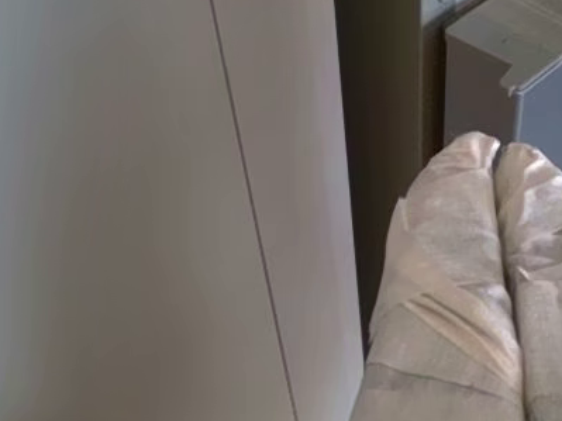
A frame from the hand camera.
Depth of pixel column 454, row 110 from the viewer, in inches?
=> 18.3 in
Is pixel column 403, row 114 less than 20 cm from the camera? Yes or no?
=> No
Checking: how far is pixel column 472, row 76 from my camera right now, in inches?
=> 17.4 in
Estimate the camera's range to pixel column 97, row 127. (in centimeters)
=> 37.6 cm
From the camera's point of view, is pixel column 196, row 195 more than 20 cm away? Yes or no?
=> Yes
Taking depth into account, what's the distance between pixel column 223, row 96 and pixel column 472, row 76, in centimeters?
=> 12.5 cm
